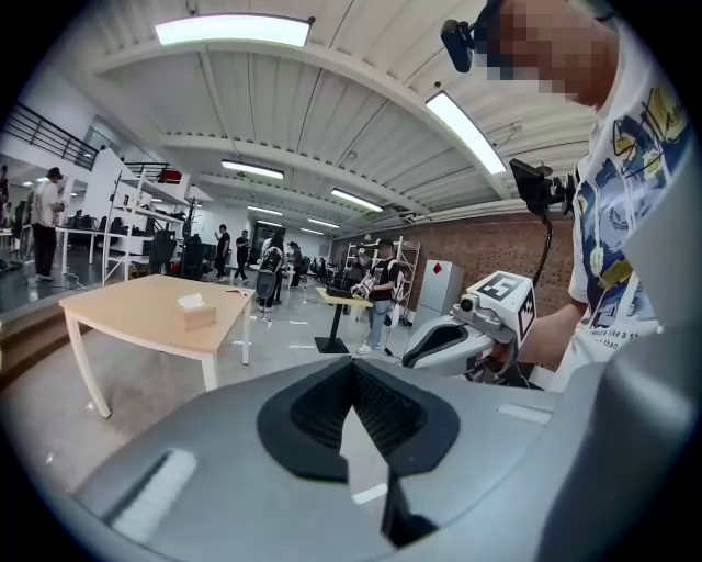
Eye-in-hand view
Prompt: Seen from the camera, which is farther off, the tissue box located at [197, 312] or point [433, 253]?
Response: Point [433, 253].

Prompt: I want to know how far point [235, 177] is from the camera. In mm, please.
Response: Approx. 3382 millimetres.

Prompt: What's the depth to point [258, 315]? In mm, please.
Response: Approx. 2521 millimetres.

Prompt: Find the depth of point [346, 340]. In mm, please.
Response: Approx. 2337 millimetres.

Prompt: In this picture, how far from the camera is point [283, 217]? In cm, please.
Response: Approx. 491.4 centimetres.

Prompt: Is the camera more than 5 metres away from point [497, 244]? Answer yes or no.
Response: No.

